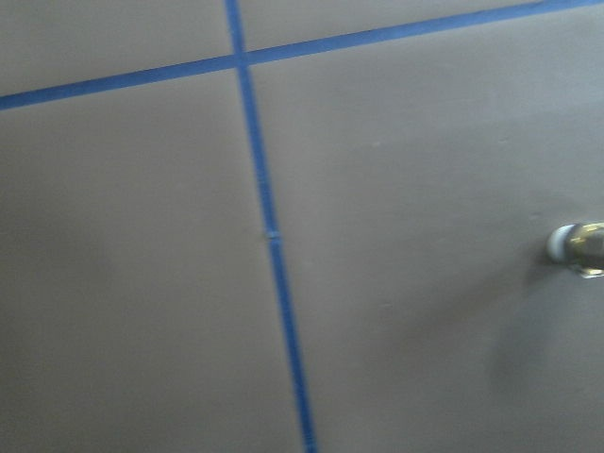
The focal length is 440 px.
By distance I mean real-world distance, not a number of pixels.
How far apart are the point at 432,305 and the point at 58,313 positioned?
0.920ft

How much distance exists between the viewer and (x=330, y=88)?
0.332m

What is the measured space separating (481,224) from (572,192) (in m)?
0.081

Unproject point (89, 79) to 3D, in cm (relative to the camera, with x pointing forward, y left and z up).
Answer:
(31.5, 15.3, 10.8)

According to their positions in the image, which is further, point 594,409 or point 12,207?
point 594,409

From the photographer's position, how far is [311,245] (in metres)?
0.335

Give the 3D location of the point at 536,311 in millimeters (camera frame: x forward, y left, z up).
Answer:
(354, -189, -67)

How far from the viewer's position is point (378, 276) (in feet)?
1.117

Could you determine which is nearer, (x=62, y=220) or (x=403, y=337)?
(x=62, y=220)

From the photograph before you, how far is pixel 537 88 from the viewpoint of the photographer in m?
0.348

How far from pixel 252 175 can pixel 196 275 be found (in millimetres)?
85

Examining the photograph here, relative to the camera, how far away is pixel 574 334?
35.8cm

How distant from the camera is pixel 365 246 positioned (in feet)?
1.112

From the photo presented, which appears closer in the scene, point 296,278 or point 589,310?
point 296,278

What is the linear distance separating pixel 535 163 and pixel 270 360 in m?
0.260

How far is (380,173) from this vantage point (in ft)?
1.110

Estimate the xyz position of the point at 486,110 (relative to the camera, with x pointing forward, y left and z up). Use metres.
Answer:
(0.345, -0.145, 0.093)

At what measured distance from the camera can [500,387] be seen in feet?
1.160

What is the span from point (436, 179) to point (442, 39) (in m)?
0.109

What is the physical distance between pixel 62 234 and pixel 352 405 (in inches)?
9.90

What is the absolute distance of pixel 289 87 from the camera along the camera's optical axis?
1.080ft
